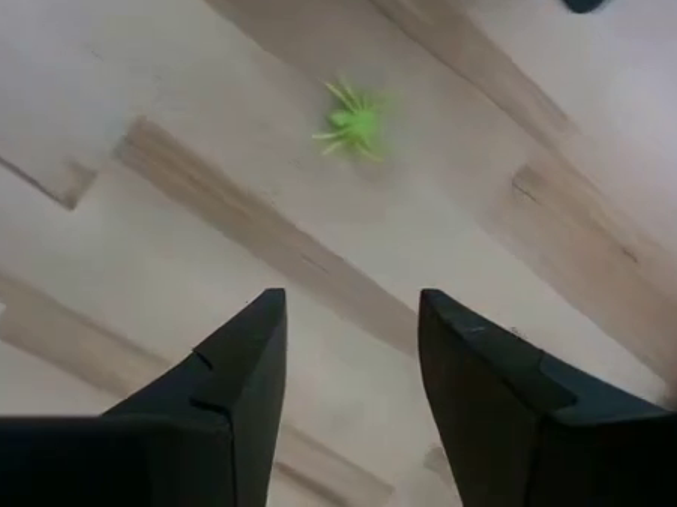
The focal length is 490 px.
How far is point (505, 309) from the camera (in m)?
0.208
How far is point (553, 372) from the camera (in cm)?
6.9
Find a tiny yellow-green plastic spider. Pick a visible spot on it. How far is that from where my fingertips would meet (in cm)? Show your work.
Where the fingertips would meet: pixel (364, 317), depth ≈ 10.9 cm
Tiny yellow-green plastic spider: pixel (352, 137), depth ≈ 18.1 cm
Forward = object depth - fingertip depth = 18.1 - 10.9 = 7.2 cm
Right of the fingertips ≈ 0.3 cm
Down from the fingertips ≈ -5.5 cm
Distance = √(forward² + right² + down²) = √(7.2² + 0.3² + (-5.5)²) = 9.1 cm
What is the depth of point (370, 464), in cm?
21.6
